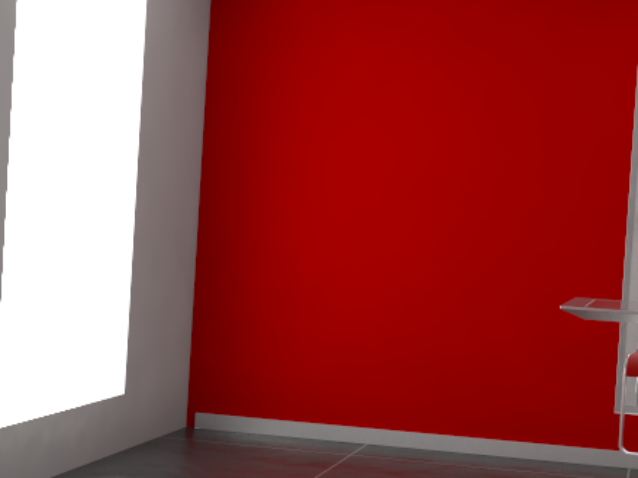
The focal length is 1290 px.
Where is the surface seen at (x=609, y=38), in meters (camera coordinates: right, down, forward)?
(1.61, -1.12, 7.04)

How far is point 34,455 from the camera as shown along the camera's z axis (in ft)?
19.4

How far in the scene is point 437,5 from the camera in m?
7.30

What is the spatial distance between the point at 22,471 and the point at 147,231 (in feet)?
5.32

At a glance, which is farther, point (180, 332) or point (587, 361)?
point (180, 332)

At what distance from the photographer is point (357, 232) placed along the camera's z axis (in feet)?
24.4

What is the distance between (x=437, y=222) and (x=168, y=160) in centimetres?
153

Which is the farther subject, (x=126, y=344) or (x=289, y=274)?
(x=289, y=274)

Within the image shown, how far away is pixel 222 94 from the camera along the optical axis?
764 cm

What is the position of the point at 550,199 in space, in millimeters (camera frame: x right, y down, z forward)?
(1294, -225, 7122)

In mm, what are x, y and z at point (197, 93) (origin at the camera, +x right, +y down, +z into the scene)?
(-690, -839, 7563)

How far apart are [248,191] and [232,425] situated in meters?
1.37

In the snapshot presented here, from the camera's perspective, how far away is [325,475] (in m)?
6.41

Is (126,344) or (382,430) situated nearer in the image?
(126,344)

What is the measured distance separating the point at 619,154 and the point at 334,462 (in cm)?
230

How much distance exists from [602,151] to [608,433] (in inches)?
62.1

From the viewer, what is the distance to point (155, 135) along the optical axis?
7020mm

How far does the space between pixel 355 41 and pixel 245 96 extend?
73 centimetres

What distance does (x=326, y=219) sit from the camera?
7472 mm

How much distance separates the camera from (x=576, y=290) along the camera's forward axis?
708cm

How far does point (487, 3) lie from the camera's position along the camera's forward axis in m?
7.22
